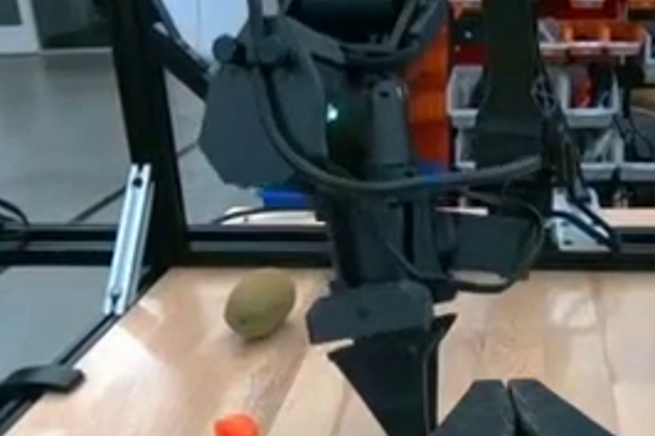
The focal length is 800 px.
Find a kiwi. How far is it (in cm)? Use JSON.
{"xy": [259, 304], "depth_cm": 65.1}
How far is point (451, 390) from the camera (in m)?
0.578
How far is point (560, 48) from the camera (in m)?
2.215
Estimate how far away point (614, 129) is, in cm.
229.4
